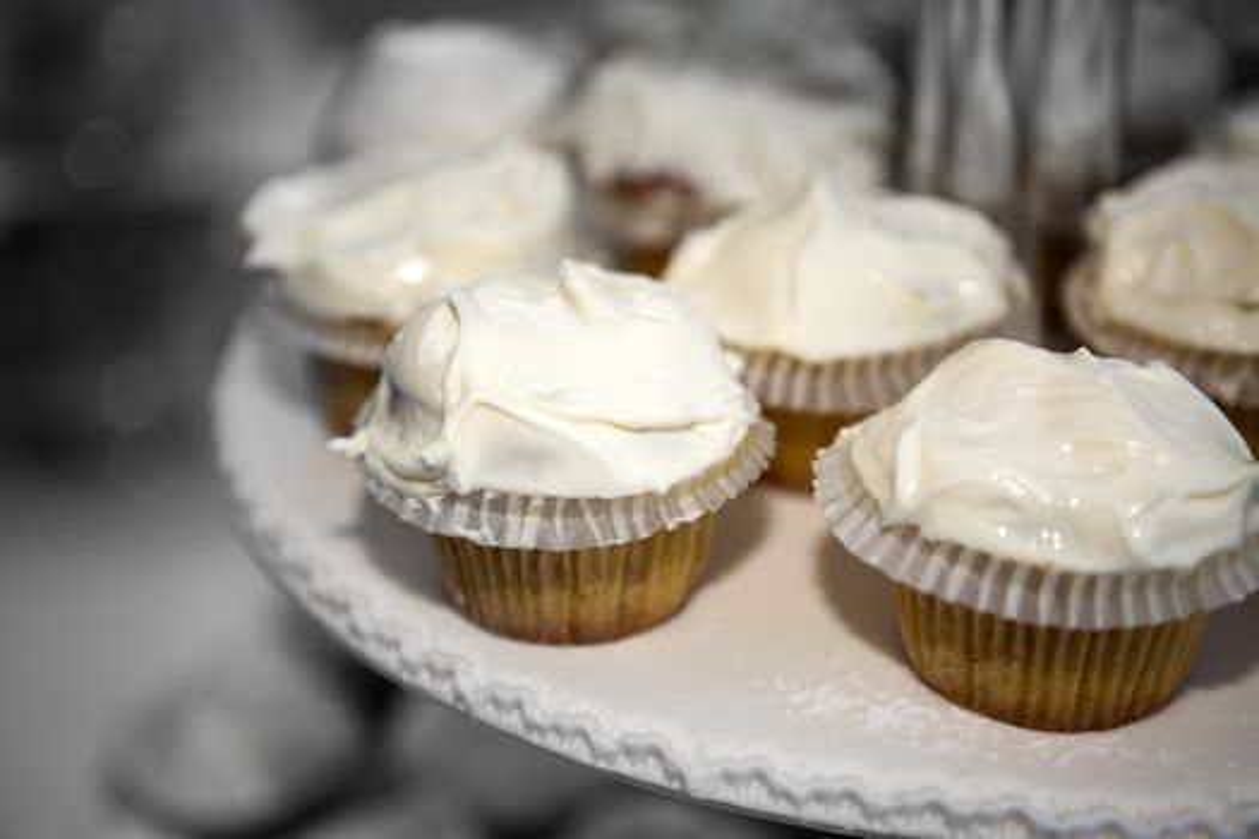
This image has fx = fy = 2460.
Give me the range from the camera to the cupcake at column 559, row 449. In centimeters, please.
Approximately 41.2 centimeters
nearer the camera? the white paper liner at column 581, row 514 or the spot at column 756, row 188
The white paper liner at column 581, row 514
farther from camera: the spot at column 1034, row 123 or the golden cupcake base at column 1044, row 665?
The spot at column 1034, row 123
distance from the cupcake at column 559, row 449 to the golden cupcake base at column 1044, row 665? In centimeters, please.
Approximately 8.8 centimeters
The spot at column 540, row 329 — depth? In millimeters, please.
Approximately 426 millimeters
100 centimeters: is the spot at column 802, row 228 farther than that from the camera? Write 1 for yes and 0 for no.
0
